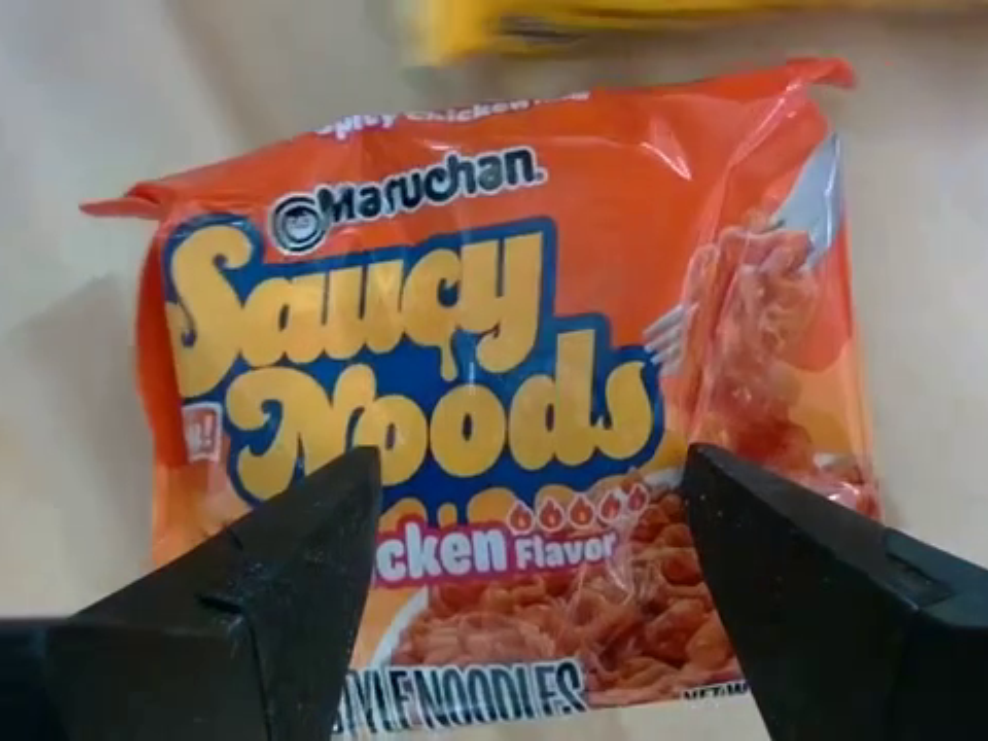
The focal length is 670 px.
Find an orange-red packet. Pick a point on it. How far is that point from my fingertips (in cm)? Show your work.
Where the fingertips would meet: at (546, 482), depth ≈ 10.9 cm
Orange-red packet: at (515, 289), depth ≈ 11.0 cm
Forward = object depth - fingertip depth = 11.0 - 10.9 = 0.1 cm
Right of the fingertips ≈ -0.5 cm
Down from the fingertips ≈ -3.1 cm
Total distance = sqrt(forward^2 + right^2 + down^2) = sqrt(0.1^2 + (-0.5)^2 + (-3.1)^2) = 3.1 cm
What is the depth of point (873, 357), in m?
0.136
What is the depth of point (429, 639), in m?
0.112
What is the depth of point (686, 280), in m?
0.107
